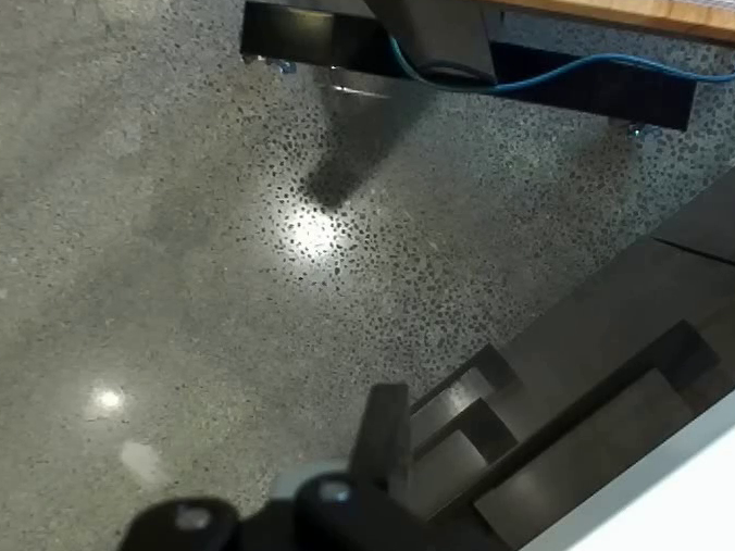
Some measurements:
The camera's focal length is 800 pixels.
Can you tell if the spot at pixel [428, 214] is more than 3 ft away from the camera? Yes.
How far from the camera would you say the spot at pixel [131, 209] is (feet)? Reply in plain English. Roughly 4.4 ft from the viewpoint.
What's the straight distance from the spot at pixel [428, 214] over to the spot at pixel [443, 414] (feet)? Reply in plain English. Straight line: 1.4 ft.
